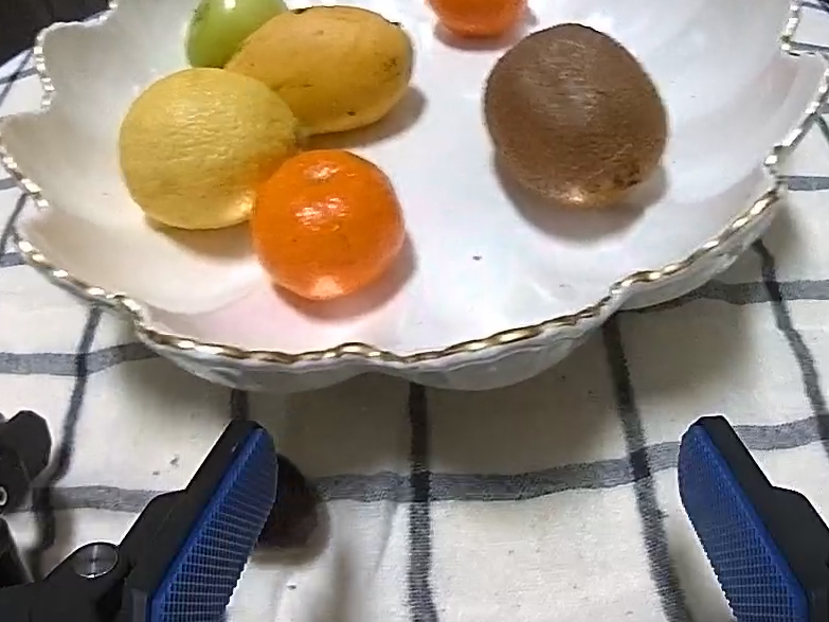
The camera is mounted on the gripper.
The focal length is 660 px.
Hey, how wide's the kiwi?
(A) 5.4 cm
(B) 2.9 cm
A

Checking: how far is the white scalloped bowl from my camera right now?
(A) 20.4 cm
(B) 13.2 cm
A

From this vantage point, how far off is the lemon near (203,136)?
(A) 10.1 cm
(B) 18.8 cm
B

